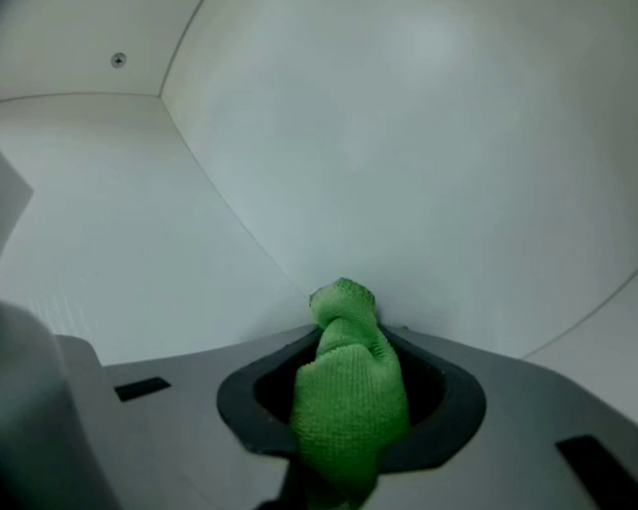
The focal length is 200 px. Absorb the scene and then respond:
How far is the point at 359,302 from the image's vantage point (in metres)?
0.097

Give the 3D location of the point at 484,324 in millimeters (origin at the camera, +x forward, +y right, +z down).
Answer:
(81, 87, 41)

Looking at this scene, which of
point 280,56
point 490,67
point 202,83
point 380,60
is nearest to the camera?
point 490,67

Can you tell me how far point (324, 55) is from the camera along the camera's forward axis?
0.074 meters

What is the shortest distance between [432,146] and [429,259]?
54 mm

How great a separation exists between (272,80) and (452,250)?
0.140 metres

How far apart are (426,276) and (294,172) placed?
91 millimetres

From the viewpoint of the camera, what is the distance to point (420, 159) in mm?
73

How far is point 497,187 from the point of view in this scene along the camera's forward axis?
59mm

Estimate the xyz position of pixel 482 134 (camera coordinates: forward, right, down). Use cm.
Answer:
(5.3, 6.6, -4.9)

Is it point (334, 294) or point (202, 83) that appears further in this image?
point (202, 83)

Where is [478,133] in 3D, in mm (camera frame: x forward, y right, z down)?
(54, 64, -49)

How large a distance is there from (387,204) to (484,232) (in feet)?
0.156

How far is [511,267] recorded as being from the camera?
66 millimetres

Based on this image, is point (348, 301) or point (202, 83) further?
point (202, 83)

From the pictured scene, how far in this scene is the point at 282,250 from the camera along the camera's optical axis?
0.129 metres

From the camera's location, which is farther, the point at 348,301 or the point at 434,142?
the point at 348,301

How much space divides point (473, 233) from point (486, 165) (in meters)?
0.031

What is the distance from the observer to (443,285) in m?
0.086

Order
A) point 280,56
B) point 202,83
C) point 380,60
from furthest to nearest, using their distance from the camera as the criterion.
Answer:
point 202,83 > point 280,56 > point 380,60

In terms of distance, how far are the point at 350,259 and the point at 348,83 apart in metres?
0.092

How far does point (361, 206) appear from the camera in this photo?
0.093m

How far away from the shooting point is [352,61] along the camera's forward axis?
0.069 meters
